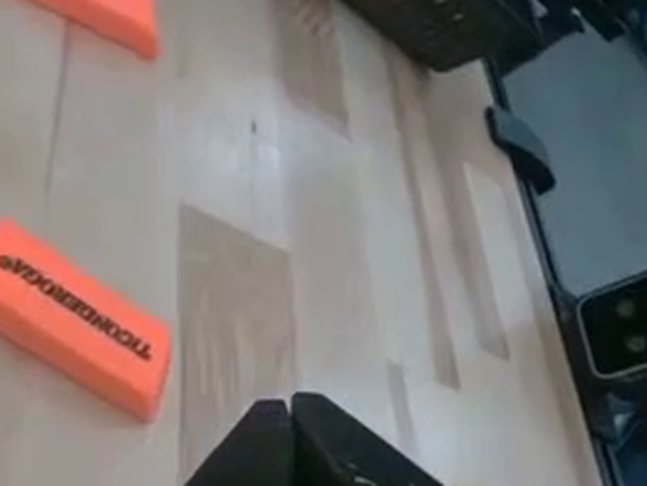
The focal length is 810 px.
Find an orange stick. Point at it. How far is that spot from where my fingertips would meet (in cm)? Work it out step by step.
Where the fingertips would meet: at (295, 434), depth ≈ 11.0 cm
Orange stick: at (30, 296), depth ≈ 17.9 cm
Forward = object depth - fingertip depth = 17.9 - 11.0 = 6.9 cm
Right of the fingertips ≈ -5.2 cm
Down from the fingertips ≈ -1.9 cm
Total distance = √(forward² + right² + down²) = √(6.9² + (-5.2)² + (-1.9)²) = 8.8 cm
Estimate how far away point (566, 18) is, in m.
0.72
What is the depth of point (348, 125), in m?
0.34
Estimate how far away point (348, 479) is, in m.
0.08
